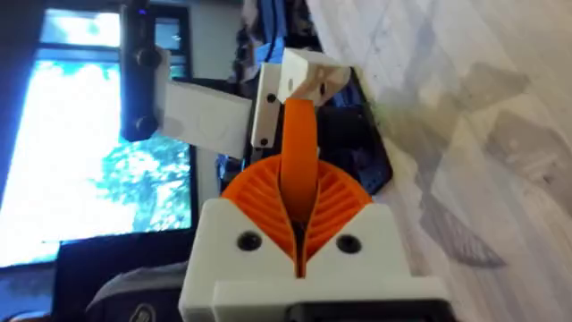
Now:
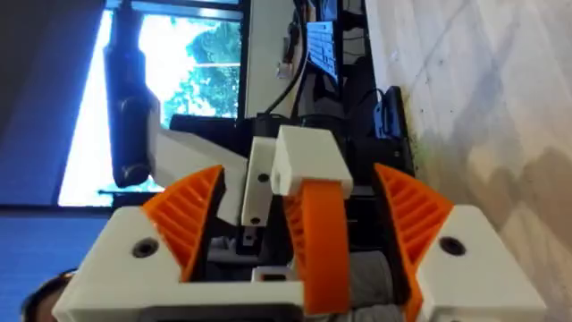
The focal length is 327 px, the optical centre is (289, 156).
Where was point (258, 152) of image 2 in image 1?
[267, 74]
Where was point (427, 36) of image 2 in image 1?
[371, 18]
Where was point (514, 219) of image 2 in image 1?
[461, 122]
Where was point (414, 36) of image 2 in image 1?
[359, 22]
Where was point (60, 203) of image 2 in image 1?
out of view
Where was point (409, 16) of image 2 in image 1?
[353, 9]
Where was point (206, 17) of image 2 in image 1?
hidden
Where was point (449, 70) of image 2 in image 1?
[392, 36]
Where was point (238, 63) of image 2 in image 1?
hidden
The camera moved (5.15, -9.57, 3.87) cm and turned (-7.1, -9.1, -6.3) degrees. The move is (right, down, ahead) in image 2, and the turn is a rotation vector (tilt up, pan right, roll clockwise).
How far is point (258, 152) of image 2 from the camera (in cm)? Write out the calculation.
Match in image 1: (267, 74)
Lens distortion: small
Without the rotation = (267, 74) rotated by (7.1, 9.1, 6.3) degrees = (331, 30)
Shift in y = 30 - 152 = -122 px
Pixels from centre = 30 - 156 = -126 px
Depth = (focal length × move down - pixels from centre × move ahead) / shift = (327 × (-9.57) - (-126) × 3.87) / (-122) = (-3129.39 - (-487.62)) / (-122) = -2641.77 / (-122) = 21.7 cm
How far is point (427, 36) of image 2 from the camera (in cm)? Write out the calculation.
Match in image 1: (371, 18)
Lens distortion: small
Without the rotation = (371, 18) rotated by (7.1, 9.1, 6.3) degrees = (456, -29)
Shift in y = -29 - 36 = -65 px
Pixels from centre = -29 - 156 = -185 px
Depth = (focal length × move down - pixels from centre × move ahead) / shift = (327 × (-9.57) - (-185) × 3.87) / (-65) = (-3129.39 - (-715.95)) / (-65) = -2413.44 / (-65) = 37.1 cm
